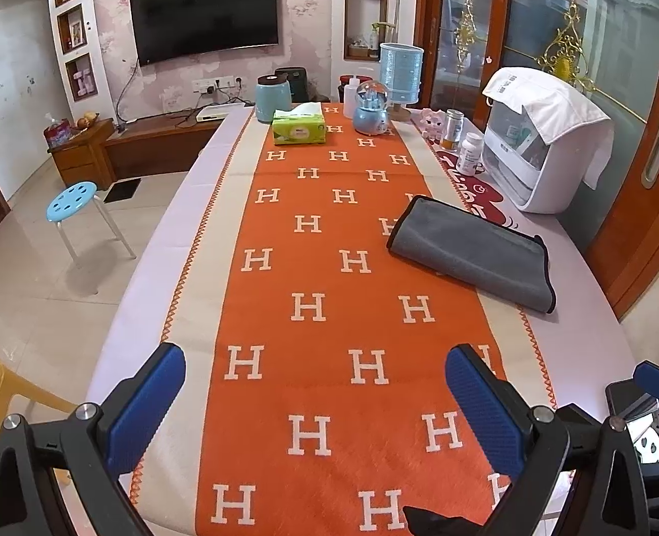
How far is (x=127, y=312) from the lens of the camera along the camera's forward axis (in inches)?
15.35

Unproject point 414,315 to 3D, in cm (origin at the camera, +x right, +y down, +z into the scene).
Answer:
(11.8, 6.5, 41.4)

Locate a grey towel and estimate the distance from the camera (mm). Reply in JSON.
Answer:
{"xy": [473, 252], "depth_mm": 483}

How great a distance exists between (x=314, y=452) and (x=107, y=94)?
2.803m

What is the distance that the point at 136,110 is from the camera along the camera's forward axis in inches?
78.10

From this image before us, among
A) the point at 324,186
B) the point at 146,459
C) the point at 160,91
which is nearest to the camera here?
the point at 146,459

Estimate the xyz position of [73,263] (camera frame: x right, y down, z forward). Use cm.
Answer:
(-156.0, -1.0, 142.8)

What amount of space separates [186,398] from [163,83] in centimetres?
249.1

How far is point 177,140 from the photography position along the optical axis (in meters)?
1.870

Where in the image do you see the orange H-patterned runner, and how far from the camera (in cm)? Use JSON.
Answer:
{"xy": [339, 310], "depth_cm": 41.6}

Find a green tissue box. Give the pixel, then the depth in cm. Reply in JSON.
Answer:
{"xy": [299, 128], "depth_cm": 71.9}

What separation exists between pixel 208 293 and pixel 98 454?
15.69 inches

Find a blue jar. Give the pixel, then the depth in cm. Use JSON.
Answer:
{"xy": [272, 93], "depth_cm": 78.6}

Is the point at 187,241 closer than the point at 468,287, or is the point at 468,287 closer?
the point at 468,287

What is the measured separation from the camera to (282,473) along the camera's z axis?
27.0 cm

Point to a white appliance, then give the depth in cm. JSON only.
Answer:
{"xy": [541, 158], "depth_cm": 49.5}

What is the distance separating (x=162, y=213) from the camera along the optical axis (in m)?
1.736

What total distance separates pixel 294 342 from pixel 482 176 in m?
0.624

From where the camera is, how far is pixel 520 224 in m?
0.573

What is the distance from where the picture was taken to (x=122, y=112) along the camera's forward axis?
196.7cm

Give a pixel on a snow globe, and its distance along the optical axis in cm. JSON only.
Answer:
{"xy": [370, 110], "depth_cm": 76.7}

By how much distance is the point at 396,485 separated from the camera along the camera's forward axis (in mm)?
263

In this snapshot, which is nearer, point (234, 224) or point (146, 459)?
point (146, 459)
